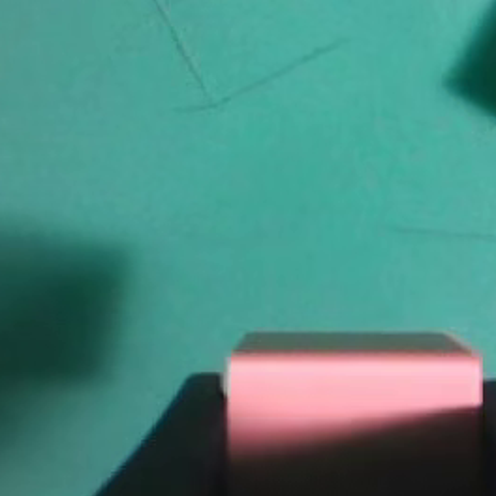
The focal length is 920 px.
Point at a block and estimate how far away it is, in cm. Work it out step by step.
Location: (354, 431)
Edge pixels: (228, 471), (478, 471)
Apparent span = 478 - 228 = 250 px
Physical span ≈ 2.9 cm
Depth = focal length · physical span / apparent span = 920 · 2.9 / 250 = 10.7 cm
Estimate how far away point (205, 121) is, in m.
0.20
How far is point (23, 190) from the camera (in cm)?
20.5
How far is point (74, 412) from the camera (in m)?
0.21
